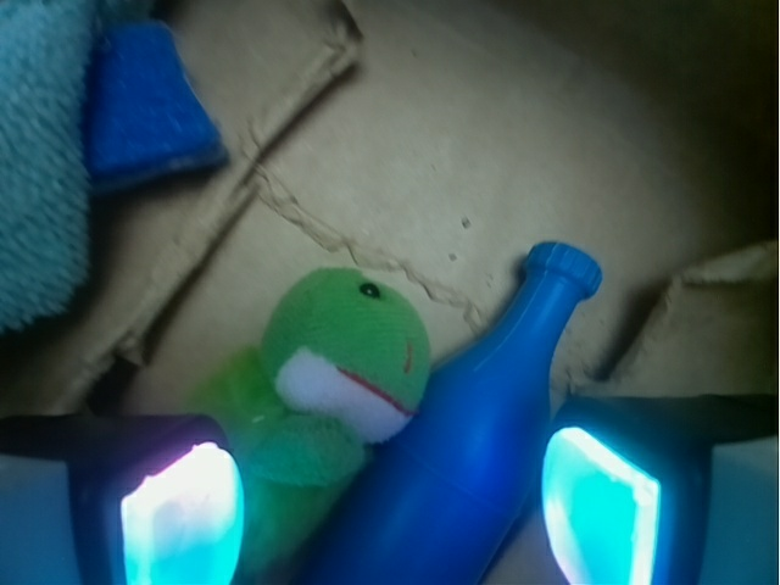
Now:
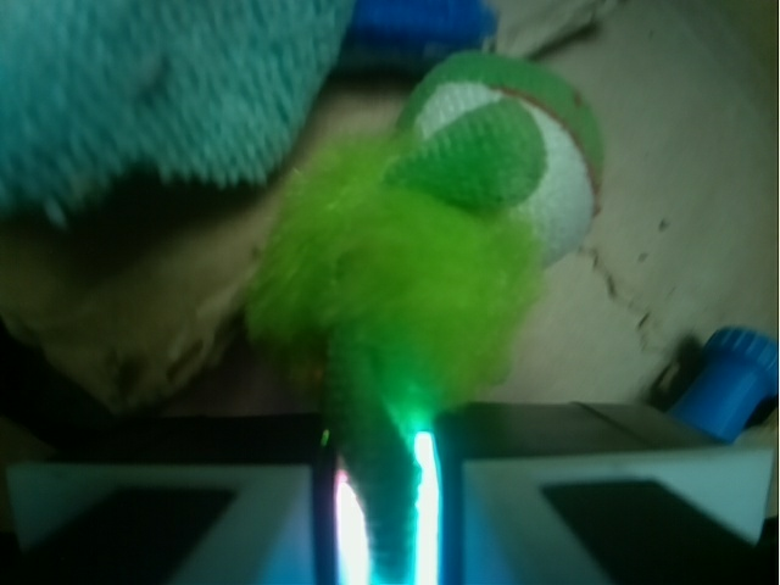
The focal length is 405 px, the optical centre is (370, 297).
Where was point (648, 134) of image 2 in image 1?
[431, 146]
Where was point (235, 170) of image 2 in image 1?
[27, 314]
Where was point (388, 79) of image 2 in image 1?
[173, 178]
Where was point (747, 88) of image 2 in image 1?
[528, 62]
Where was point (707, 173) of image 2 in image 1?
[501, 161]
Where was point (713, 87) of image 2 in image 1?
[490, 76]
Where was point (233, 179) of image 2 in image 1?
[28, 321]
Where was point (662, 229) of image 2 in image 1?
[466, 227]
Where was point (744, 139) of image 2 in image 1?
[535, 114]
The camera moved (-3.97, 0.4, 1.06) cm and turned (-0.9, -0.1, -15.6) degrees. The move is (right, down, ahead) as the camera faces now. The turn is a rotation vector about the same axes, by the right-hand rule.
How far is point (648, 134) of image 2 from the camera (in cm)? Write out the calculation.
Match in image 1: (431, 146)
Lens distortion: too large to triangulate
Depth ~ 8.9 cm
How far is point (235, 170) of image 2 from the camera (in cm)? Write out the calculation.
Match in image 1: (27, 314)
Lens distortion: too large to triangulate
Depth ~ 5.6 cm
